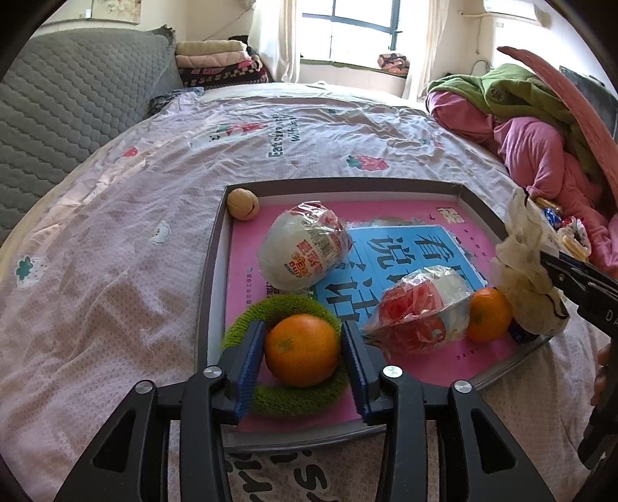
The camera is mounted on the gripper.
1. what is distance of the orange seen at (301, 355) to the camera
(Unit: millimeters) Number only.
95
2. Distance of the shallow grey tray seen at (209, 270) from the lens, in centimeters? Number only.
15.2
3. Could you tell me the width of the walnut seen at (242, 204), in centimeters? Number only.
3.3
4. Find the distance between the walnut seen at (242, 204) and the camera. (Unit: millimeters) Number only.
212
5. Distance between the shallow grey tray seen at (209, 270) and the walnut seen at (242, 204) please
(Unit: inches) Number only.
3.4
